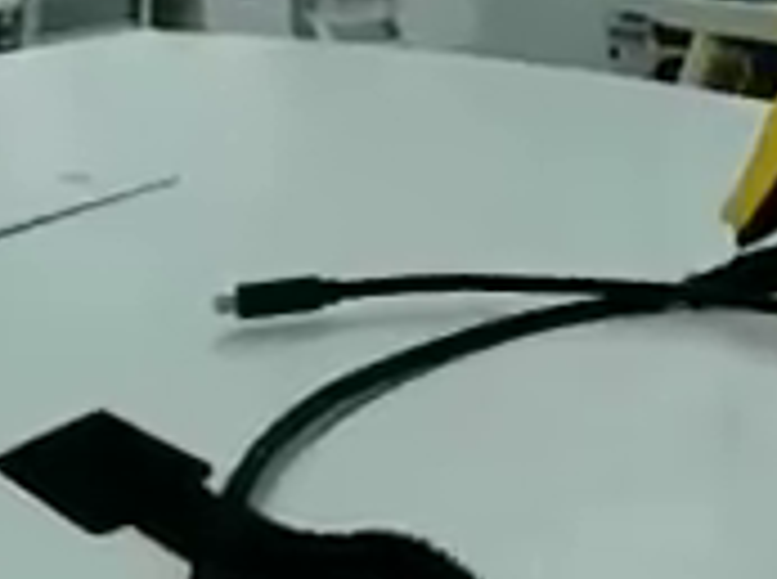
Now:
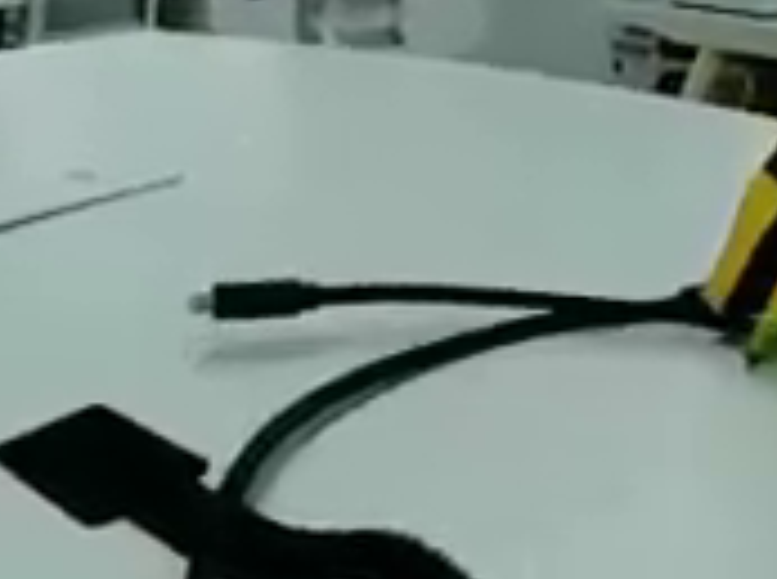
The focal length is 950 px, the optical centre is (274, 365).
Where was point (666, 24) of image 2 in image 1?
[661, 10]
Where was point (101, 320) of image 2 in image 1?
[105, 324]
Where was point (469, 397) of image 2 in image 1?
[480, 390]
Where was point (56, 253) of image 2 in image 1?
[54, 258]
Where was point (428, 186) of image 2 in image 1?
[426, 180]
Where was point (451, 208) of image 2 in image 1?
[449, 202]
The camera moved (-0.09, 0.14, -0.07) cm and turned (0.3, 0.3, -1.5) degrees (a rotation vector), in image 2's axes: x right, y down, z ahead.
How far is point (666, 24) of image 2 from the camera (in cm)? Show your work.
Match in image 1: (661, 10)
Lens distortion: too large to triangulate
Depth by eye ≈ 197.4 cm
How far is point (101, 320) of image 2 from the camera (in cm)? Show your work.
Match in image 1: (105, 324)
Lens distortion: small
Without the rotation = (105, 324) rotated by (-0.3, -0.3, 1.5) degrees = (101, 324)
Disparity in y = 324 - 320 = 4 px, too small to triangulate
Depth by eye ≈ 29.9 cm
